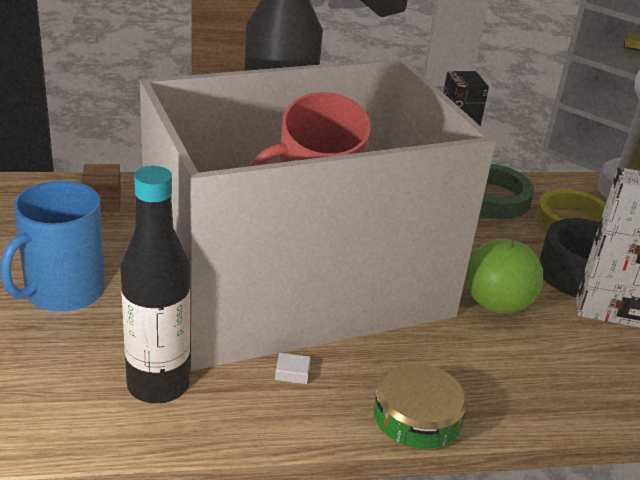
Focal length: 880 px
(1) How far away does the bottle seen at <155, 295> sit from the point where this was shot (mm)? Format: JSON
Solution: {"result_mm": 752}
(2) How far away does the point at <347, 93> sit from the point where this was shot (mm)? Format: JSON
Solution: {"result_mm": 984}
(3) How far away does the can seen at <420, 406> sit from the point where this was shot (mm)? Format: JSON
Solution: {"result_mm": 802}
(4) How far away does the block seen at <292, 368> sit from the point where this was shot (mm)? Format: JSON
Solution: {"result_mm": 860}
